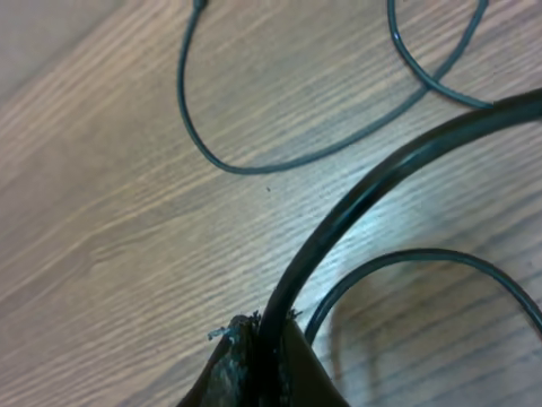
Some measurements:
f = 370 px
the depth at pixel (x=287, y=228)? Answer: It's roughly 21.4 centimeters from the lens.
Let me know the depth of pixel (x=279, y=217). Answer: I'd say 21.6 centimeters.
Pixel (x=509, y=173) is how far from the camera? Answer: Pixel (x=509, y=173) sits about 18.0 centimeters away.
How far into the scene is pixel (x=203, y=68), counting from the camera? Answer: 24.7 centimeters, roughly.
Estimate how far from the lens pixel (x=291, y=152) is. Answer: Pixel (x=291, y=152) sits about 21.9 centimeters away.
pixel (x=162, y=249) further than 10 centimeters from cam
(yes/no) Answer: yes
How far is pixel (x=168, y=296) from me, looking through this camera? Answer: Depth: 23.3 centimeters.
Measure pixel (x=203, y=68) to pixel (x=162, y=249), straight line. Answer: Roughly 12.4 centimeters in a straight line.
